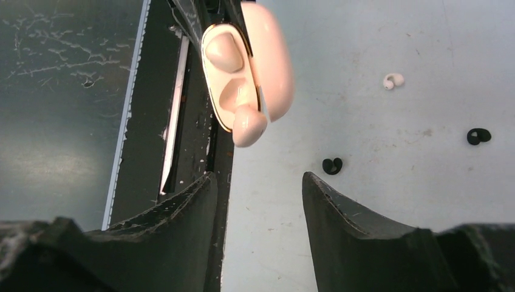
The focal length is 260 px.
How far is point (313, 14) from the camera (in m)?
0.400
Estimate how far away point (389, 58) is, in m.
0.383
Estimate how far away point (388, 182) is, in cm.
34.6
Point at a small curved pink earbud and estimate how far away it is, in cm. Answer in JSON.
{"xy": [249, 127], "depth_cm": 10.7}
